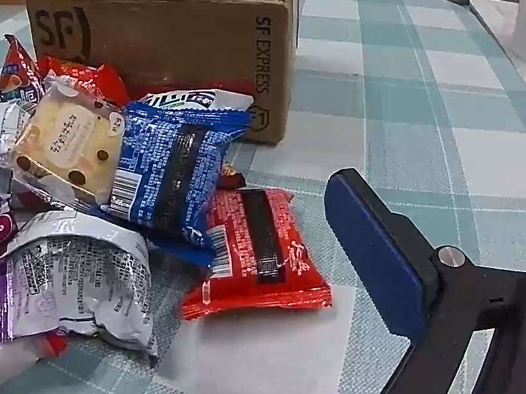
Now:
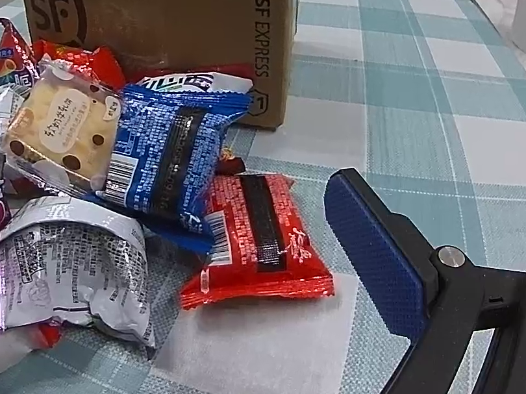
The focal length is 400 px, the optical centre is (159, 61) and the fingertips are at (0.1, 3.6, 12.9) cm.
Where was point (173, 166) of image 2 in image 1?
[175, 182]
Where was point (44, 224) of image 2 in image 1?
[51, 238]
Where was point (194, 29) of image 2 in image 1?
[196, 47]
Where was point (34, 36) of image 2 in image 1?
[39, 52]
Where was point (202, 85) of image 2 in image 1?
[204, 102]
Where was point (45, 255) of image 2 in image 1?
[52, 268]
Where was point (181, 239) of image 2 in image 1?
[183, 253]
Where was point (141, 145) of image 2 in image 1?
[145, 162]
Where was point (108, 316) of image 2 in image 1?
[112, 326]
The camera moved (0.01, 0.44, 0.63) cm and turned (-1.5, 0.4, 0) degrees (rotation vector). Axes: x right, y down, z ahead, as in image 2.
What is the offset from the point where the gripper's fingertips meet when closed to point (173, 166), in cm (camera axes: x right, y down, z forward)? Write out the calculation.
Match in image 1: (175, 182)
Lens distortion: small
Without the rotation = (175, 182) rotated by (1.5, -0.4, 0) degrees = (172, 171)
Disparity in y = 171 - 166 = 5 px, too small to triangulate
Estimated depth ≈ 17.7 cm
Right of the camera ≈ 0.6 cm
Down from the camera ≈ 4.8 cm
Offset = (right, down, depth) - fingertips = (0.6, 4.8, 17.7) - (0.1, 3.6, 12.9) = (0.5, 1.2, 4.8) cm
Between the fingers? no
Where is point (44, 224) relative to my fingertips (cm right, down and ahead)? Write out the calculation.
Match in image 1: (51, 238)
Lens distortion: too large to triangulate
Estimated depth ≈ 15.9 cm
Right of the camera ≈ -5.0 cm
Down from the camera ≈ 7.1 cm
Offset = (right, down, depth) - fingertips = (-5.0, 7.1, 15.9) - (0.1, 3.6, 12.9) = (-5.1, 3.5, 3.0) cm
Between the fingers? no
